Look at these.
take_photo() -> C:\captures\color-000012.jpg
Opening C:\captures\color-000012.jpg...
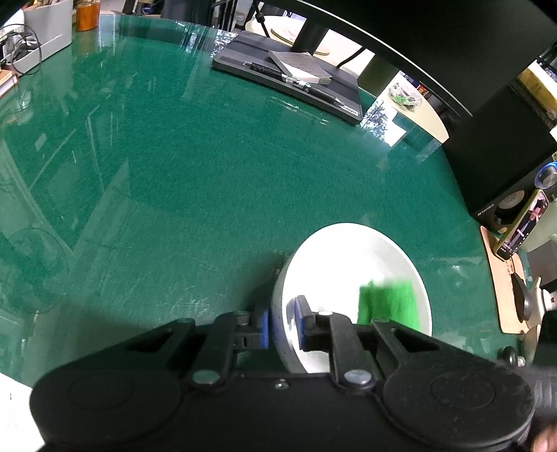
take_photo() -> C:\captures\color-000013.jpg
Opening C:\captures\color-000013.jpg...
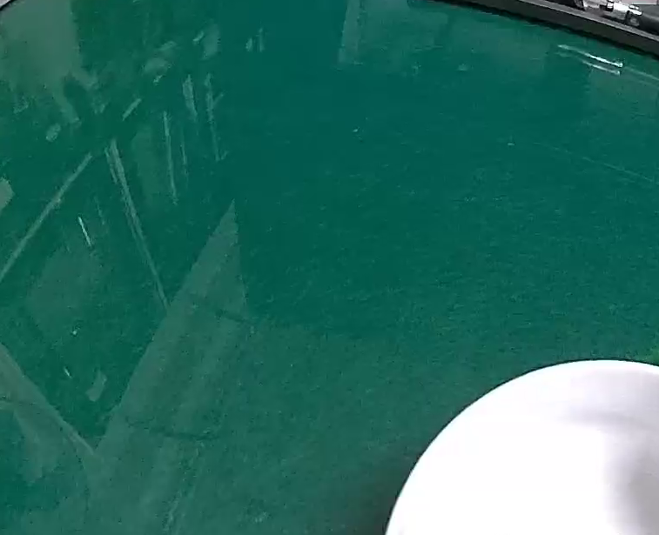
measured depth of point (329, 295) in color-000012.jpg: 17.1 centimeters
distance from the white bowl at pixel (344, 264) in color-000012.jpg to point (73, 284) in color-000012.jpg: 18.6 centimeters
